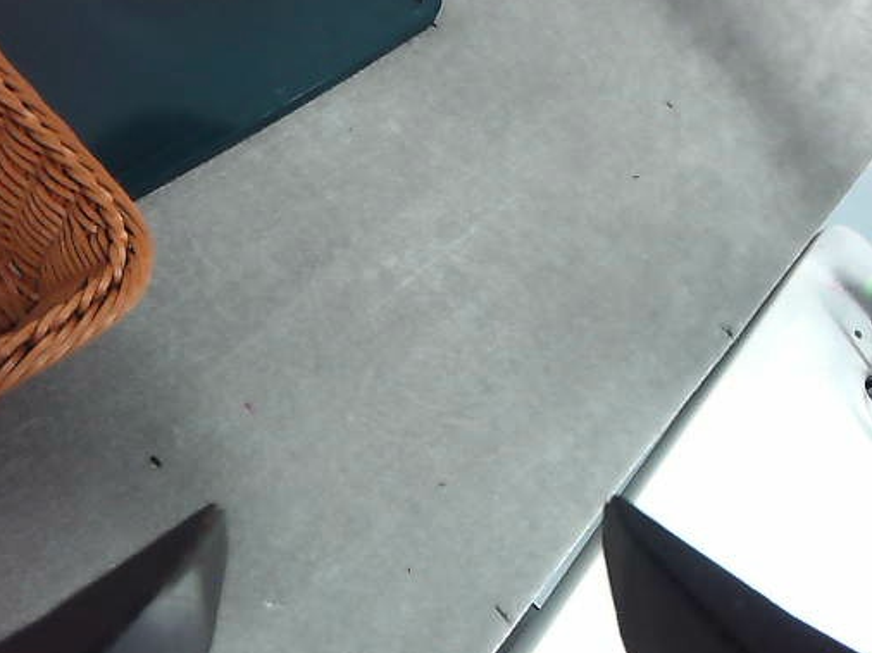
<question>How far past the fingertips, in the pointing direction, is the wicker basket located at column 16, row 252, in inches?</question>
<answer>8 in.</answer>
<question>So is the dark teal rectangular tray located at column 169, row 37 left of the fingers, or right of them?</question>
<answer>Left.</answer>
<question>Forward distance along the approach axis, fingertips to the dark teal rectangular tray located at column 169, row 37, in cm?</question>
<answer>31 cm.</answer>
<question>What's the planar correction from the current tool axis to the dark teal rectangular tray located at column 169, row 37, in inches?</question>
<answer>Left 5 in, up 3 in.</answer>
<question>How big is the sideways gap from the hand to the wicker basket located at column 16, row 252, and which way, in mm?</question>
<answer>Left 158 mm.</answer>
